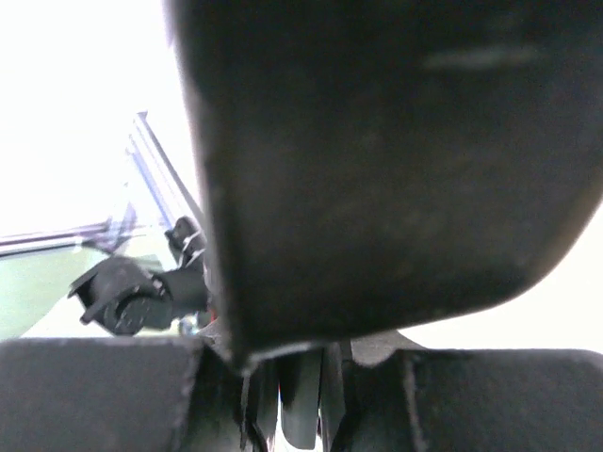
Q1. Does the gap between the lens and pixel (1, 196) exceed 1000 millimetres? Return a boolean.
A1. false

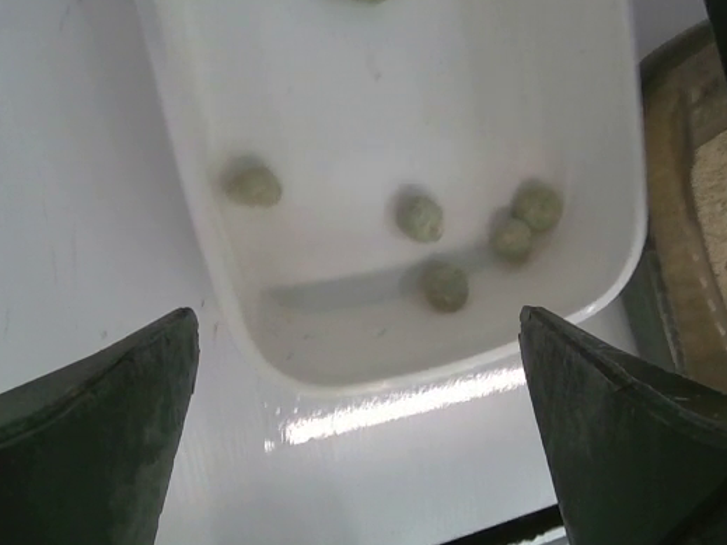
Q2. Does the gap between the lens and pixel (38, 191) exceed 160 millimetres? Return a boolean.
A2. true

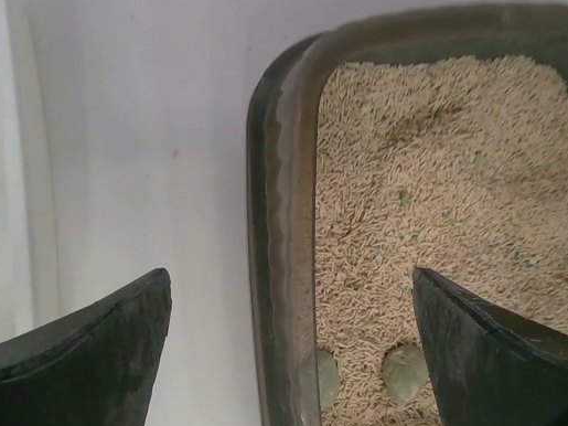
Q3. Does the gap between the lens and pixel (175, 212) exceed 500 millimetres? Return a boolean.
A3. false

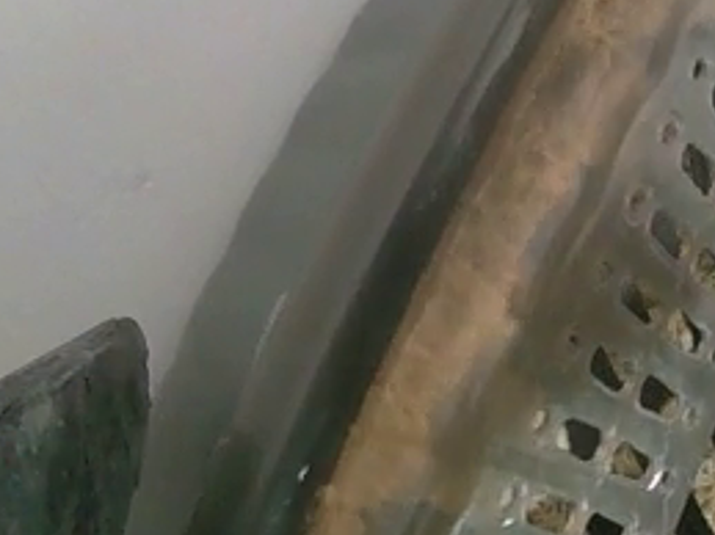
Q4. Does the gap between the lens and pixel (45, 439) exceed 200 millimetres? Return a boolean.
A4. false

